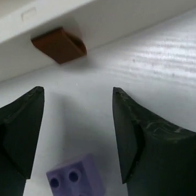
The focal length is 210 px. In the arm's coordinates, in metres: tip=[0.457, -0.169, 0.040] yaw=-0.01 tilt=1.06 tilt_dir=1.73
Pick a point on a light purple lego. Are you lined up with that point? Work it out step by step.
Light purple lego: at (76, 179)
Spot straight below the gripper: (87, 92)
Offset right in the picture: about -0.003 m
Offset up in the picture: about -0.060 m
Picture right, in the arm's axes = (cos(yaw), sin(yaw)) = (cos(-0.01), sin(-0.01)) = (1.000, -0.010)
Picture up, in the arm's axes = (-sin(yaw), cos(yaw)) = (0.010, 1.000)
Move = offset right * picture right + offset up * picture up = -0.003 * (1.000, -0.010) + (-0.060) * (0.010, 1.000) = (-0.004, -0.060) m
New position = tip + move = (0.457, -0.169) + (-0.004, -0.060) = (0.453, -0.229) m
Distance to move = sqrt((-0.004)^2 + (-0.060)^2) = 0.060 m
Lined up (within 0.02 m)? 0.060 >= 0.02, so no
